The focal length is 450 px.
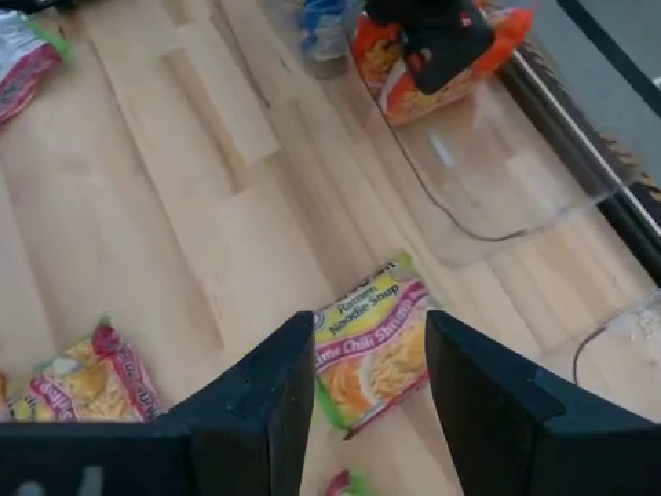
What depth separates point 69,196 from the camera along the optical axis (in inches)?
18.13

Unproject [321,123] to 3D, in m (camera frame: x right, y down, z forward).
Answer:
(-0.009, -0.134, 0.485)

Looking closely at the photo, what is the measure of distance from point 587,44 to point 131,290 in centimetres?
171.0

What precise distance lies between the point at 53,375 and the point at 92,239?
140 millimetres

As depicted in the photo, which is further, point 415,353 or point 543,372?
point 415,353

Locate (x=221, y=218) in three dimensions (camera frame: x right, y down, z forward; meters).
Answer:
(-0.109, -0.029, 0.450)

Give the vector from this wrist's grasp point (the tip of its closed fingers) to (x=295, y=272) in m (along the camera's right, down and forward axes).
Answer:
(-0.045, 0.004, 0.323)

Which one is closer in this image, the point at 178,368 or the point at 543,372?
the point at 543,372

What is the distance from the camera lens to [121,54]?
0.519m

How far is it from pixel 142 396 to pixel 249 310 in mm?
114

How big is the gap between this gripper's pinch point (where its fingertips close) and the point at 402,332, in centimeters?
26.6

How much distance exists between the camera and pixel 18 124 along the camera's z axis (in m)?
0.490

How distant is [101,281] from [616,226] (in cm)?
50.5

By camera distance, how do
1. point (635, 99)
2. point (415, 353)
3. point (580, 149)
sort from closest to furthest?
point (415, 353) < point (580, 149) < point (635, 99)

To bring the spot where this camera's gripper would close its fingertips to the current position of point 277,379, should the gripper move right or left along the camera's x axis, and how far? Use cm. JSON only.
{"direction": "left", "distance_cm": 2.0}

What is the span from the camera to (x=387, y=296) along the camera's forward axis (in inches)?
14.95

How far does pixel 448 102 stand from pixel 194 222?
282 mm

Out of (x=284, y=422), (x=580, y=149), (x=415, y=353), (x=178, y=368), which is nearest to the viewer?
(x=284, y=422)

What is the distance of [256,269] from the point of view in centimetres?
43.3

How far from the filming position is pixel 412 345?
1.186 feet

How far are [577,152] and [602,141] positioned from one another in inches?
1.10

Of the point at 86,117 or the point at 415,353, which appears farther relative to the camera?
the point at 86,117

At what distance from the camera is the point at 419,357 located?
1.178 ft

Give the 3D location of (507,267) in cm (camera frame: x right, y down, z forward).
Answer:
(17.0, 1.9, 43.0)

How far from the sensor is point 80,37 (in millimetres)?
527

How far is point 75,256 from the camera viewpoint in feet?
1.441

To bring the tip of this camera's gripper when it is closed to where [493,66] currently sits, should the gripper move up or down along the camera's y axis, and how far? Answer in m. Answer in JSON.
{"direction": "up", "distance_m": 0.183}
